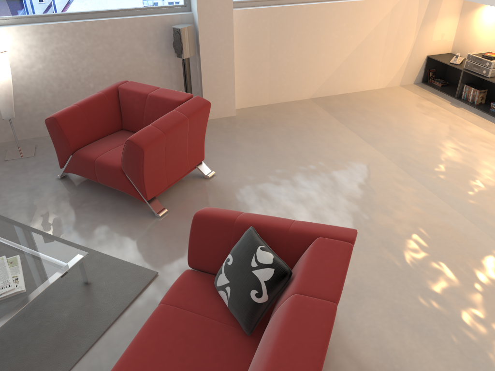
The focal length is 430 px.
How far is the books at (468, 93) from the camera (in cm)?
565.8
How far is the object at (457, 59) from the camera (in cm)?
573.8
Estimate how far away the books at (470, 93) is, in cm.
564.6
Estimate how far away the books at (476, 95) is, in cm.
557.4
